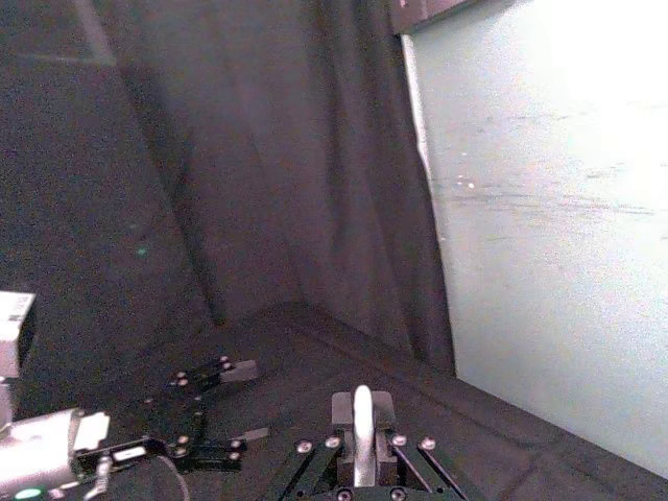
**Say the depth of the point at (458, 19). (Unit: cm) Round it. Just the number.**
69

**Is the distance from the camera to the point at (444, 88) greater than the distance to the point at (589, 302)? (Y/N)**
Y

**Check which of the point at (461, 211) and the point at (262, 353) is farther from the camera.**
point at (461, 211)

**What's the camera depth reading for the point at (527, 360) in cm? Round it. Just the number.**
79

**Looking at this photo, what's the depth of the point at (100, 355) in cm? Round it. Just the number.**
74

